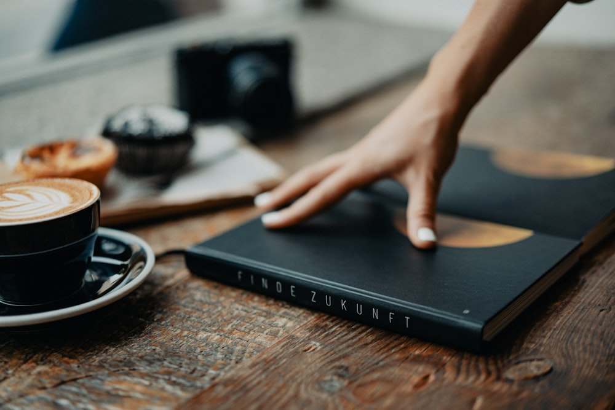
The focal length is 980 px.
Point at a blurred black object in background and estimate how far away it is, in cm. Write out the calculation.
Location: (238, 83)
Edge pixels: (176, 72), (292, 92)
Size in the image = √((292 − 176)² + (92 − 72)²) = 118 px
Physical size ≈ 11.2 cm
Depth = focal length × physical size / size in the image = 980 × 11.2 / 118 = 93.0 cm
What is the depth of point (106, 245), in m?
0.628
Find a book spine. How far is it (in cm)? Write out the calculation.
Location: (341, 302)
Edge pixels: (186, 260), (483, 344)
Size in the image = √((483 − 186)² + (344 − 260)²) = 309 px
Physical size ≈ 18.0 cm
Depth = focal length × physical size / size in the image = 980 × 18.0 / 309 = 57.1 cm
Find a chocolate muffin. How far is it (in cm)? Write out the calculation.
Location: (150, 139)
Edge pixels: (102, 133), (193, 142)
Size in the image = √((193 − 102)² + (142 − 133)²) = 91 px
Physical size ≈ 7.3 cm
Depth = focal length × physical size / size in the image = 980 × 7.3 / 91 = 78.6 cm
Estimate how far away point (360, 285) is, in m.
0.573
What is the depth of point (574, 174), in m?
0.723
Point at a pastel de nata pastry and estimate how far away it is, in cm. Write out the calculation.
Location: (69, 160)
Edge pixels: (15, 165), (116, 158)
Size in the image = √((116 − 15)² + (165 − 158)²) = 101 px
Physical size ≈ 7.5 cm
Depth = focal length × physical size / size in the image = 980 × 7.5 / 101 = 72.8 cm
